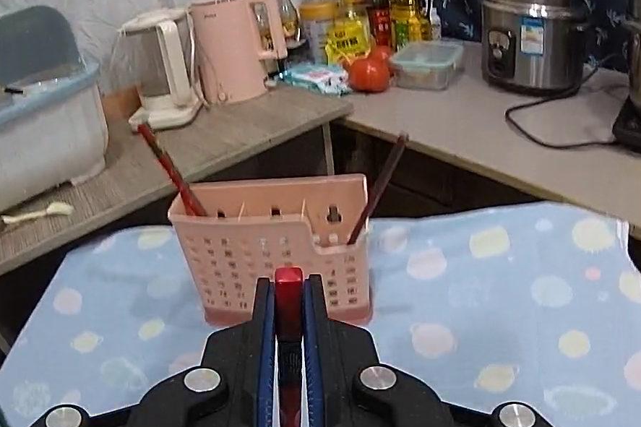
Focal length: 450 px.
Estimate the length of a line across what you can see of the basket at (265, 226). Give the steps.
Actual size ≈ 18.0 cm
Opposite edges: (185, 256), (367, 248)
Apparent size = √((367 - 185)² + (256 - 248)²) = 182 px
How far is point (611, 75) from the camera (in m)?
0.914
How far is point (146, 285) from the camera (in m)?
0.544
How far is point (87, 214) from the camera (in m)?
0.629
